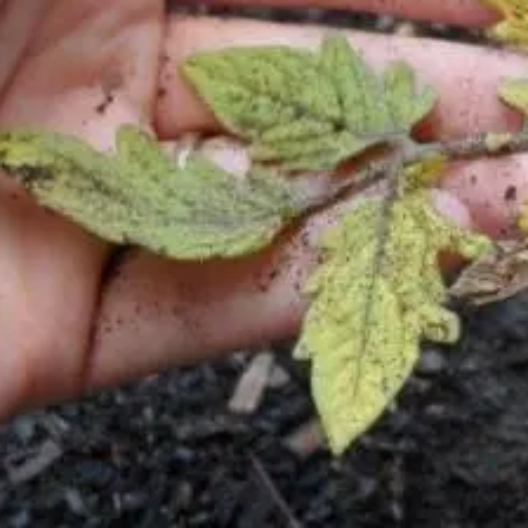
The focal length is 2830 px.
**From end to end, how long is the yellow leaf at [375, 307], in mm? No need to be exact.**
35 mm

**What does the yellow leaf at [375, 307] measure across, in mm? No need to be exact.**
20 mm

